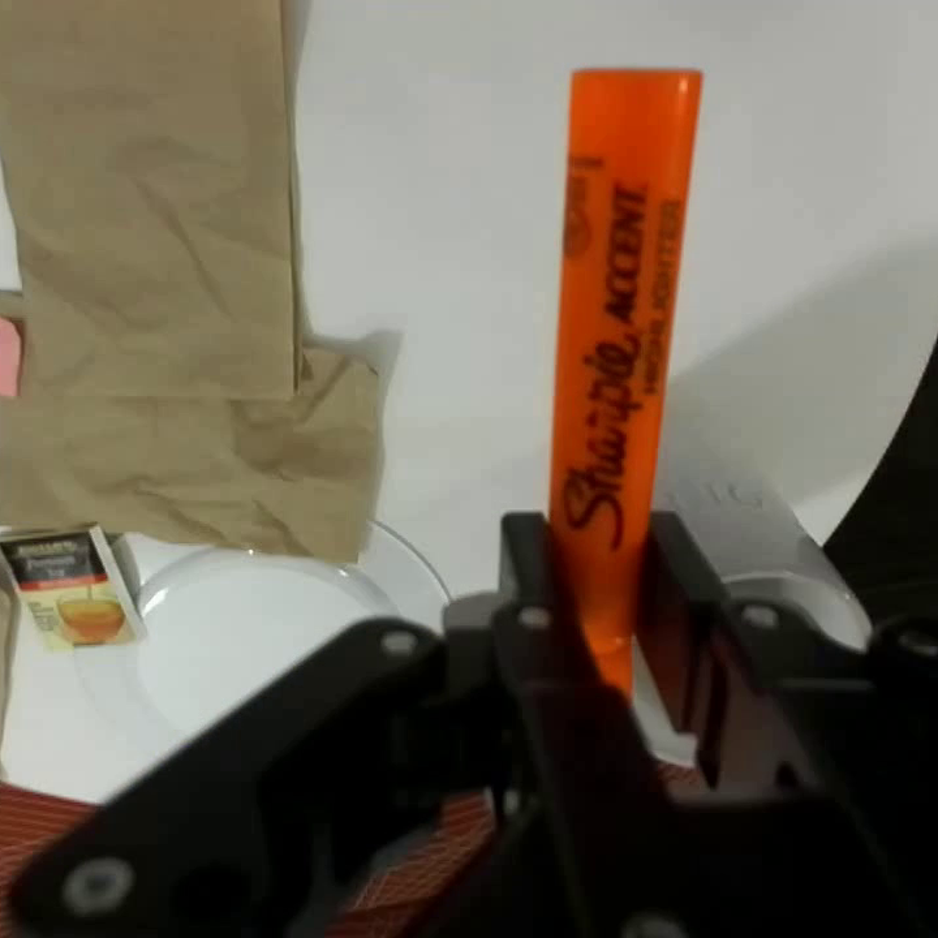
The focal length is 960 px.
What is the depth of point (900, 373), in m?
0.408
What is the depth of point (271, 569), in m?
0.455
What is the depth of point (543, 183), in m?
0.361
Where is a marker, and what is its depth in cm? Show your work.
Pixel: (623, 298)
Opposite edges: (555, 374), (663, 385)
Apparent size = √((663 − 555)² + (385 − 374)²) = 109 px
Physical size ≈ 1.5 cm
Depth = focal length × physical size ÷ apparent size = 960 × 1.5 ÷ 109 = 13.2 cm
